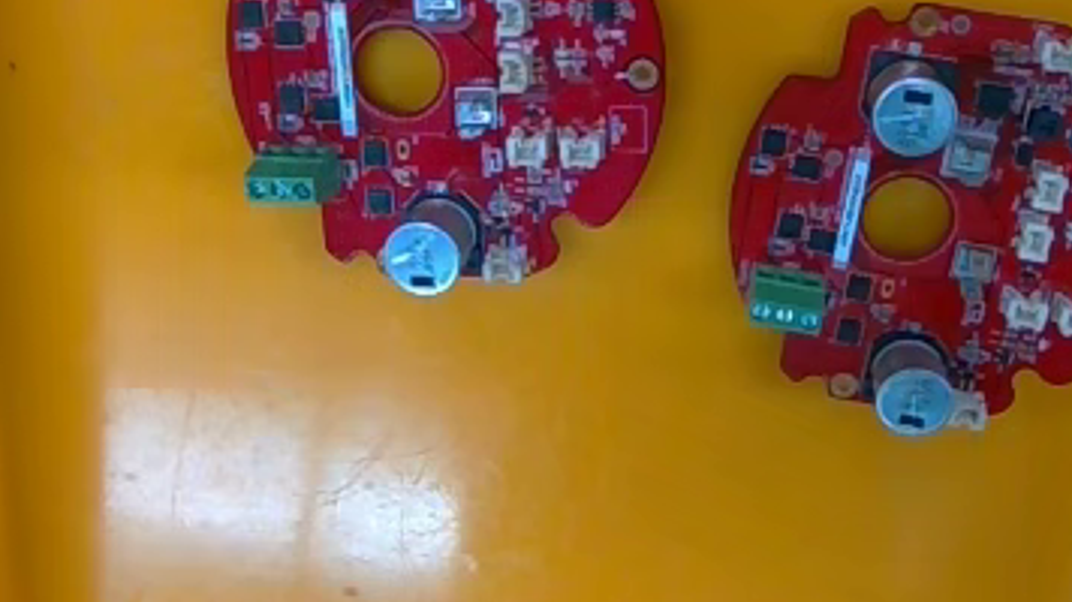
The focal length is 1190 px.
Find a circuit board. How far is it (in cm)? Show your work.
Position in the image: (1061, 227)
Endpoints: (860, 401), (1043, 25)
Span in the image = √((1043 − 860)² + (401 − 25)²) = 418 px
Real span ≈ 9.2 cm
Distance from the camera = focal length × real span / span in the image = 1190 × 9.2 / 418 = 26.2 cm
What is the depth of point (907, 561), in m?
0.294
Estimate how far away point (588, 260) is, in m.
0.267
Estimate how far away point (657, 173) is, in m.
0.259
